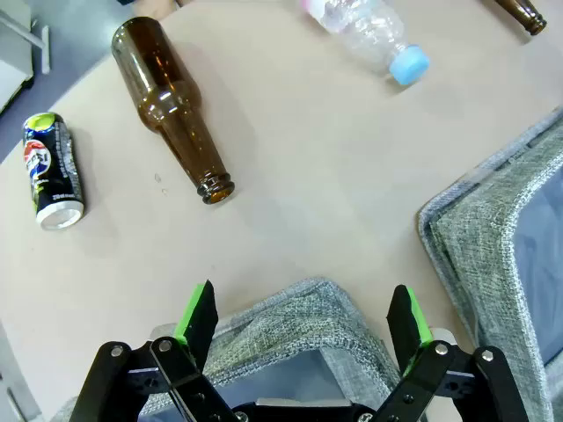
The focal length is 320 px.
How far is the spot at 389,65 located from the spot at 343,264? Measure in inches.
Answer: 6.6 in
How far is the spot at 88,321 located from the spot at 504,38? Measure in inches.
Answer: 19.5 in
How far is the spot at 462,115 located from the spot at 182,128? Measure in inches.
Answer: 8.8 in
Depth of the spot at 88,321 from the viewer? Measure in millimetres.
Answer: 263 mm
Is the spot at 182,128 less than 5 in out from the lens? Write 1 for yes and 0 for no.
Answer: 0
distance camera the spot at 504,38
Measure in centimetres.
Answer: 22.2 cm
